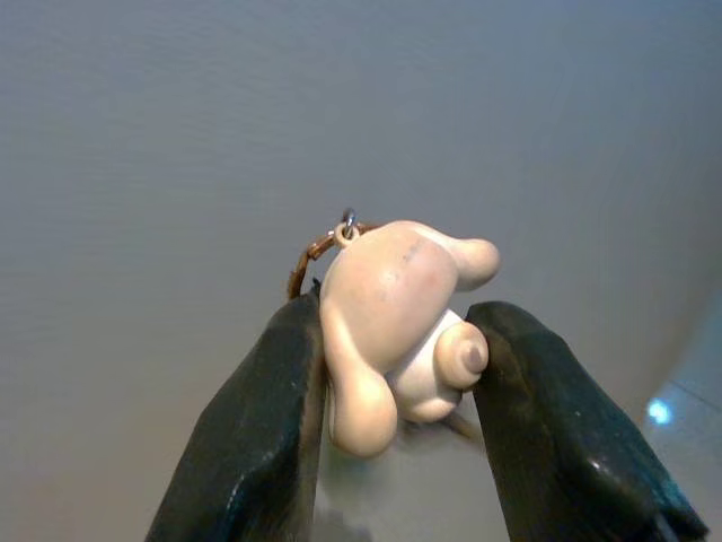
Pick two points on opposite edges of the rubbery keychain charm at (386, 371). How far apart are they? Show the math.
Real size ≈ 4.5 cm
Endpoints: (377, 453), (404, 220)
Size in the image = √((404 − 377)² + (453 − 220)²) = 235 px
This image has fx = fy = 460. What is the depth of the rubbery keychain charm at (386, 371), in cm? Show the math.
Depth = focal length × real size / size in the image = 460 × 4.5 / 235 = 8.8 cm
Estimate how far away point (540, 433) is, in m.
0.066
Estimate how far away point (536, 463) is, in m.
0.067
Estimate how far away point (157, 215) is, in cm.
18.4
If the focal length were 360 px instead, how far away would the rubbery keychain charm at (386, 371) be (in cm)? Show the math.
Depth = focal length × real size / size in the image = 360 × 4.5 / 235 = 6.9 cm
